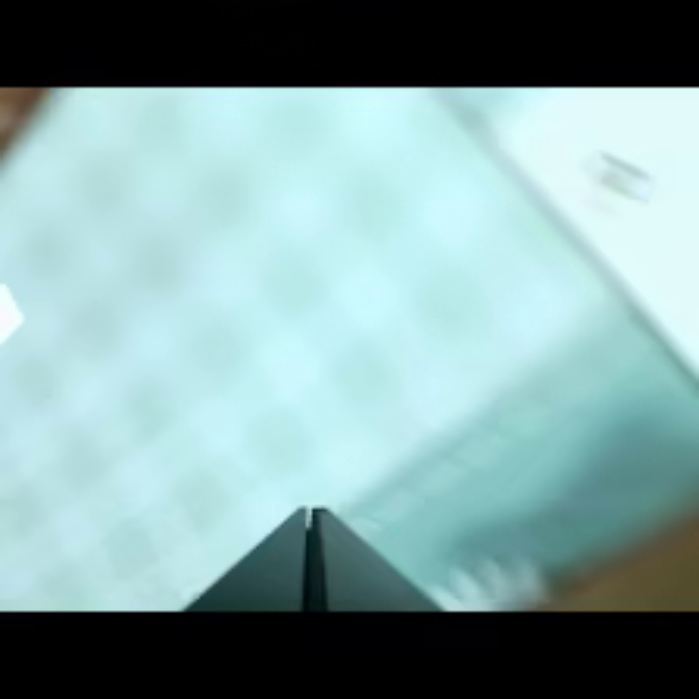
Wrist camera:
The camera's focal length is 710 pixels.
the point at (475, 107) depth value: 476 mm
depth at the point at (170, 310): 558 mm
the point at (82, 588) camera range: 584 mm
